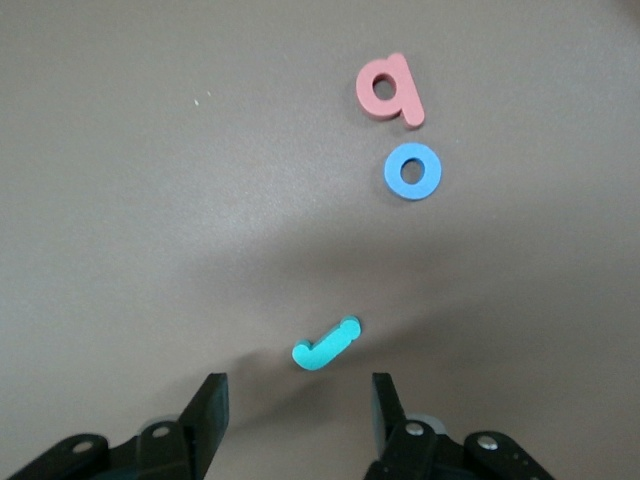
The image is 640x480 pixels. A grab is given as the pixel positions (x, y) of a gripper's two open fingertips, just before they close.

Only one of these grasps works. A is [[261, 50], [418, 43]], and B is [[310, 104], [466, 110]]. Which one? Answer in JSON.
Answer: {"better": "B", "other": "slips"}

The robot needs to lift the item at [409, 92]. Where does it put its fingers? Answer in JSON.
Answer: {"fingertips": [[337, 119], [436, 81]]}

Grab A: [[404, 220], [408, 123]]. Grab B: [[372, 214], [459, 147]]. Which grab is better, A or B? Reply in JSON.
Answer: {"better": "B", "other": "blocked"}

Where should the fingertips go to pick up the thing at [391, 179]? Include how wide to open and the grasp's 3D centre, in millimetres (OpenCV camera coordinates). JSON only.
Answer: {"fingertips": [[368, 171], [454, 170]], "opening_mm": 39, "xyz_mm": [40, -33, 176]}

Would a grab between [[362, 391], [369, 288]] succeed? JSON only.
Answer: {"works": false, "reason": "slips"}

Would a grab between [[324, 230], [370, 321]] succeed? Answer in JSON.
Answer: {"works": false, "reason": "slips"}

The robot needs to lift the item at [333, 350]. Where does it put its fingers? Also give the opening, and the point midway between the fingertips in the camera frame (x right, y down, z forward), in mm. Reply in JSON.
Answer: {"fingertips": [[310, 310], [347, 376]], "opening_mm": 36, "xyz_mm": [3, 46, 181]}

